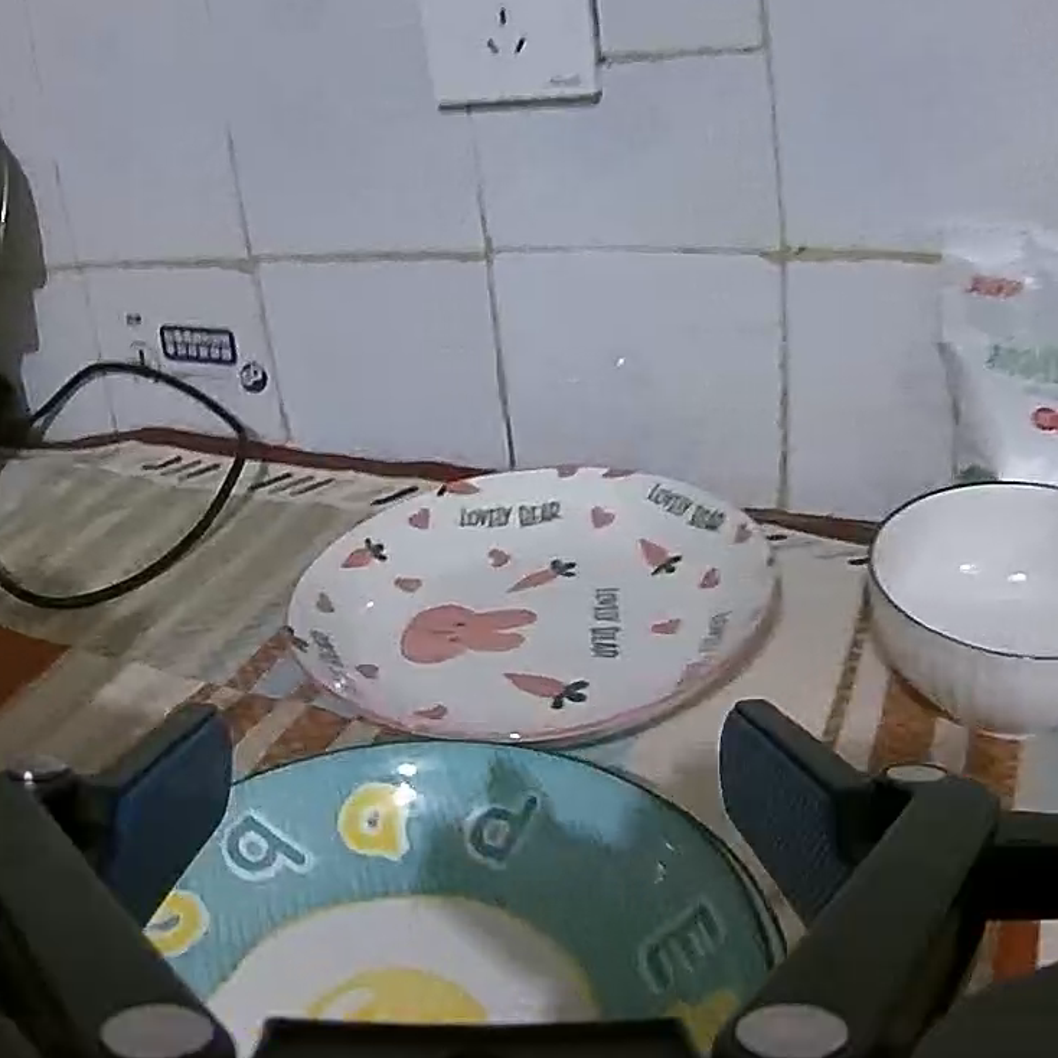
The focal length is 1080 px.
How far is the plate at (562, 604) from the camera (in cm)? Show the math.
Real size ≈ 19.8 cm
Opposite edges: (288, 616), (772, 596)
Apparent size = √((772 − 288)² + (616 − 596)²) = 484 px
Depth = focal length × real size / apparent size = 1080 × 19.8 / 484 = 44.2 cm
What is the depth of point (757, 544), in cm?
43.7
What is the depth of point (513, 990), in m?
0.29
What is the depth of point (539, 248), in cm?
53.4
